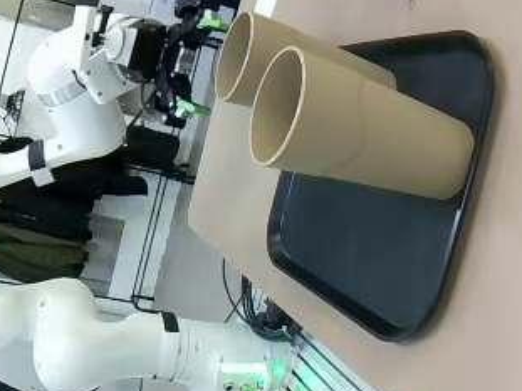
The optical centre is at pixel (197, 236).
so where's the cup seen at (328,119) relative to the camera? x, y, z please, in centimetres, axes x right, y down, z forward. (8.4, -7.6, 38.2)
